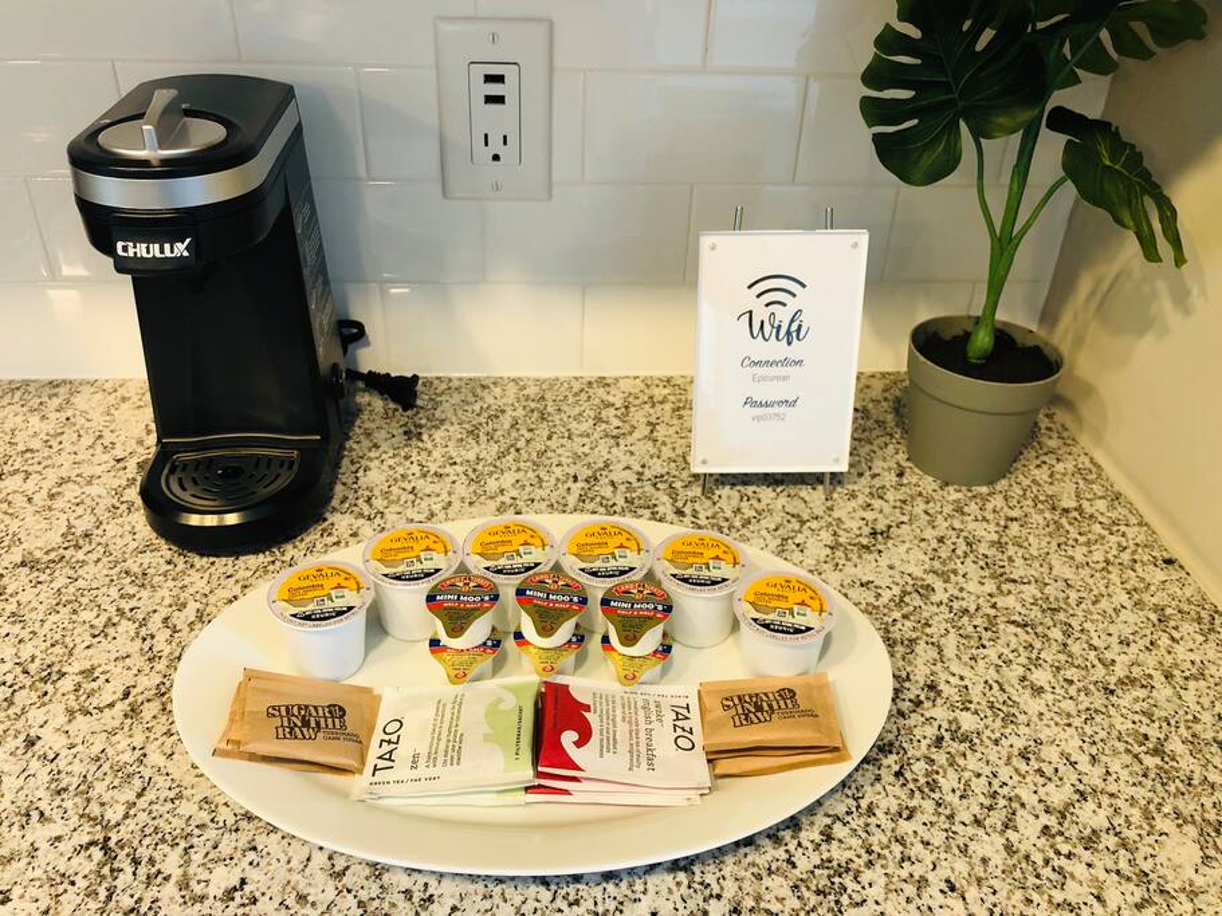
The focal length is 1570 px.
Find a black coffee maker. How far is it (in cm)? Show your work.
Location: (221, 305)
Edges: (181, 79), (262, 546)
Apparent size = √((262 - 181)² + (546 - 79)²) = 474 px
True size ≈ 26.5 cm
Depth = focal length · true size / apparent size = 1570 · 26.5 / 474 = 87.8 cm
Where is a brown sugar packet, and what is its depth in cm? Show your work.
Location: (299, 723)
Edges: (228, 719), (373, 727)
Apparent size = √((373 - 228)² + (727 - 719)²) = 145 px
True size ≈ 7.0 cm
Depth = focal length · true size / apparent size = 1570 · 7.0 / 145 = 75.8 cm
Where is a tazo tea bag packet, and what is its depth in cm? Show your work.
Location: (451, 740)
Edges: (365, 763), (534, 718)
Apparent size = √((534 - 365)² + (763 - 718)²) = 175 px
True size ≈ 8.4 cm
Depth = focal length · true size / apparent size = 1570 · 8.4 / 175 = 75.4 cm
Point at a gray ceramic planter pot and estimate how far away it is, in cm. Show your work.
Location: (970, 409)
Edges: (949, 482), (997, 322)
Apparent size = √((997 - 949)² + (482 - 322)²) = 167 px
True size ≈ 9.9 cm
Depth = focal length · true size / apparent size = 1570 · 9.9 / 167 = 93.1 cm
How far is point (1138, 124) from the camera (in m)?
0.947
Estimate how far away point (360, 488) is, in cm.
93.7
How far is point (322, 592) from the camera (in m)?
0.795
